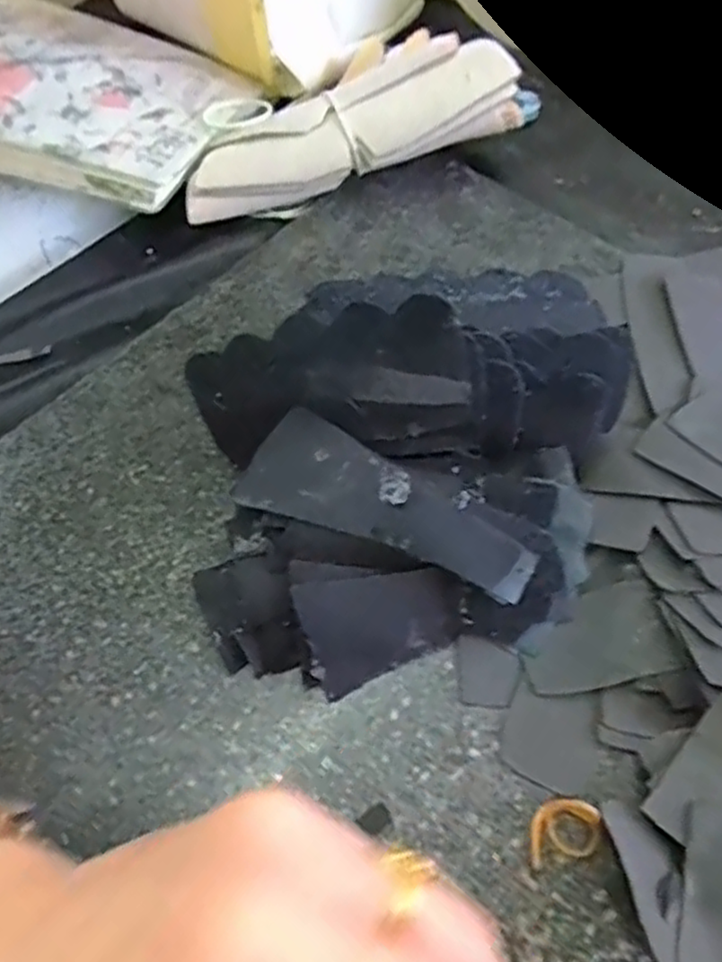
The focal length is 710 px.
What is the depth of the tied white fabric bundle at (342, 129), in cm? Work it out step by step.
Endpoints: (185, 187), (520, 69)
Real size ≈ 18.6 cm
Size in the image = √((520 − 185)² + (187 − 69)²) = 355 px
Depth = focal length × real size / size in the image = 710 × 18.6 / 355 = 37.2 cm
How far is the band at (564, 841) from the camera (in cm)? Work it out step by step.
Endpoints: (528, 833), (602, 833)
Real size ≈ 2.4 cm
Size in the image = 602 − 528 = 74 px
Depth = focal length × real size / size in the image = 710 × 2.4 / 74 = 23.0 cm
